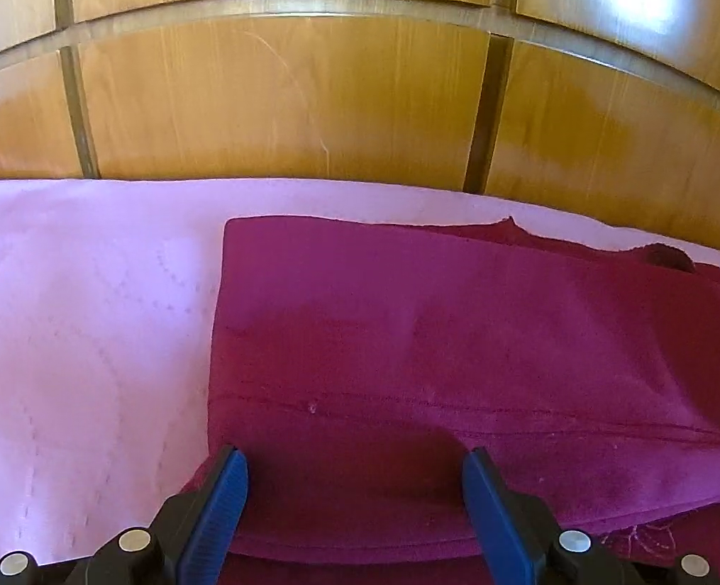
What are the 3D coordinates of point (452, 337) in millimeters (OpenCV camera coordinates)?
(34, 16, 156)

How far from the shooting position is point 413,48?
0.32 m

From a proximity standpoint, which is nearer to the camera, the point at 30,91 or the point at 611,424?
the point at 611,424

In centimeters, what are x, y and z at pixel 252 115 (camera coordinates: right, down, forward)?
(-9.4, -15.8, 35.7)

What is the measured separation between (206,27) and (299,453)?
35.6cm

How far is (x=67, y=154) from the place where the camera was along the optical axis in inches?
14.31

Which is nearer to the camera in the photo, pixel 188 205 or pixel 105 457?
pixel 105 457

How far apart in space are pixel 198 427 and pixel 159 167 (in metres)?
0.31

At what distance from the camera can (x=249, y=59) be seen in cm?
32.9

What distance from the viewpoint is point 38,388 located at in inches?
6.32

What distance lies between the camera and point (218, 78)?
0.34 m

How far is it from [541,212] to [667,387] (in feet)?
0.78

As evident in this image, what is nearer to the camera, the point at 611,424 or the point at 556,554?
the point at 556,554

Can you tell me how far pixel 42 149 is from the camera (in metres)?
0.36

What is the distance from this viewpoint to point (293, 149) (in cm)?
37.4

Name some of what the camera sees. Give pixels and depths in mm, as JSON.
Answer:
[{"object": "wooden panelling", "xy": [285, 88], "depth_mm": 344}]

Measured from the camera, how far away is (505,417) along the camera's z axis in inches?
5.20

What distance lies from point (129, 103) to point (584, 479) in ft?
1.43
